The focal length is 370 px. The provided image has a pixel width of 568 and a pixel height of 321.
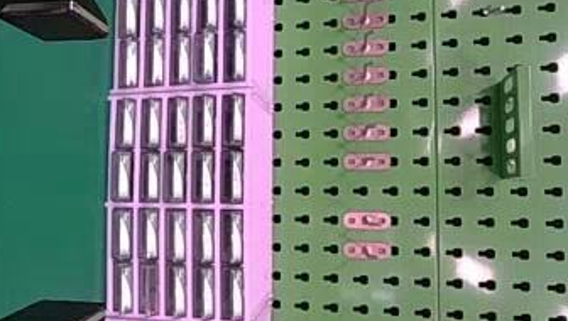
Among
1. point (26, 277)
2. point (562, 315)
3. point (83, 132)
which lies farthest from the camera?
point (562, 315)

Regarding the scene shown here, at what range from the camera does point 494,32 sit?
1.982 feet

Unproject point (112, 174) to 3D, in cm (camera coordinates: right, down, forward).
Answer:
(-25.2, 2.1, 53.3)

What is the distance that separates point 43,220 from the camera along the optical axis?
43.5cm

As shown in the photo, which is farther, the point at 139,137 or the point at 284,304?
the point at 284,304

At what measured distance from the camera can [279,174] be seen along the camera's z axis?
2.132 feet

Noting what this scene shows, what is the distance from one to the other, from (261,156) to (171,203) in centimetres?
15.4

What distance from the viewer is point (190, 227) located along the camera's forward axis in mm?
507

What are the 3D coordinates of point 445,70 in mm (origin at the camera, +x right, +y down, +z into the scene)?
(270, -151, 613)

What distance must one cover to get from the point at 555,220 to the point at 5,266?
74.6 cm

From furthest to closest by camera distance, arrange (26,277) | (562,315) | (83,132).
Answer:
1. (562,315)
2. (83,132)
3. (26,277)

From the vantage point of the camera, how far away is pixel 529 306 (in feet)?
1.834

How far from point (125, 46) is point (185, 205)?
0.855ft

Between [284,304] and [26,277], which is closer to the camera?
[26,277]

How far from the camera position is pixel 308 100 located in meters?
0.652

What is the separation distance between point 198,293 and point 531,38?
0.654 m

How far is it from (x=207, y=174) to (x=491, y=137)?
1.487 ft

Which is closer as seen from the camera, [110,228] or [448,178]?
[110,228]

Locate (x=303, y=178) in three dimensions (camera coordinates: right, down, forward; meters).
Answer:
(0.034, 0.032, 0.641)

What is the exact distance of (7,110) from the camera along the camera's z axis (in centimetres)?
39.3

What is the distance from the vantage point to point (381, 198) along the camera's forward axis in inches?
24.20

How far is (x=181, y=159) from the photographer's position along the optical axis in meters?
0.512

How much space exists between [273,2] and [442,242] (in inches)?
20.11
